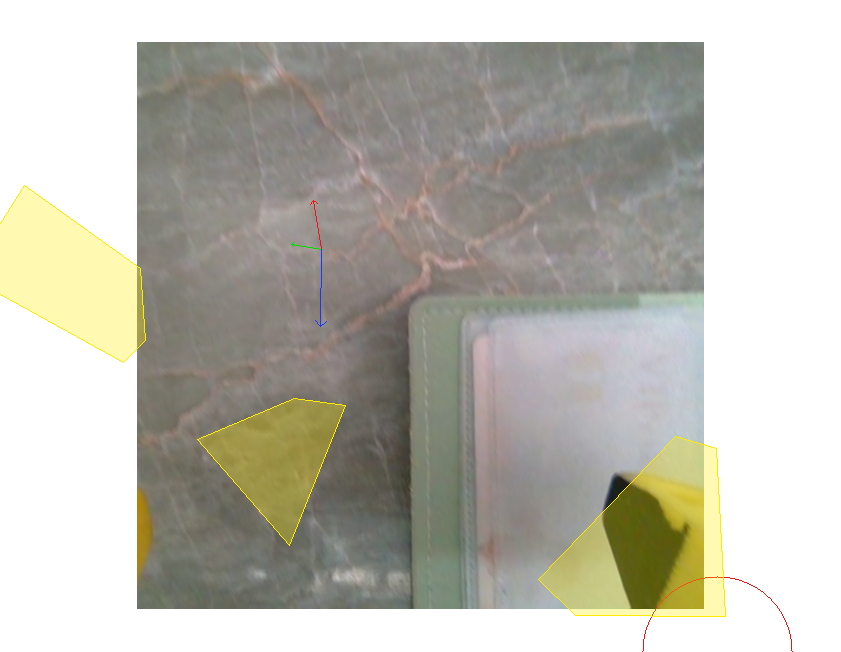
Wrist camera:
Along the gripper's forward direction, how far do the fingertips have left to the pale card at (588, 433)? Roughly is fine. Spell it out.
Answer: two centimetres
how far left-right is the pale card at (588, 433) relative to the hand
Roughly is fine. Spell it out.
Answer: right five centimetres
